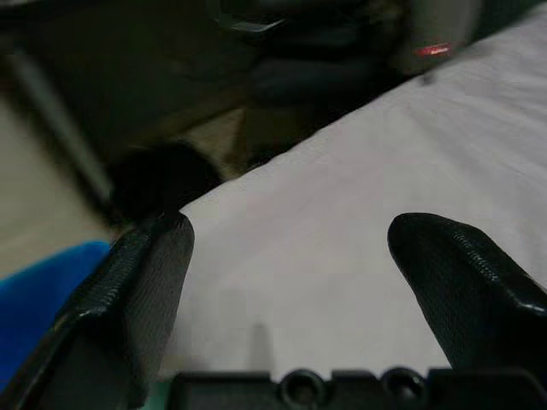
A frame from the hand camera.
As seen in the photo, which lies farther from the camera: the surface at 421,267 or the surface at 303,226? the surface at 303,226
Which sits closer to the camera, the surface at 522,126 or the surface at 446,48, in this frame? the surface at 522,126
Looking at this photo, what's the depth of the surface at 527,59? 527 mm
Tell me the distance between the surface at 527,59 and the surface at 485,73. 68 mm
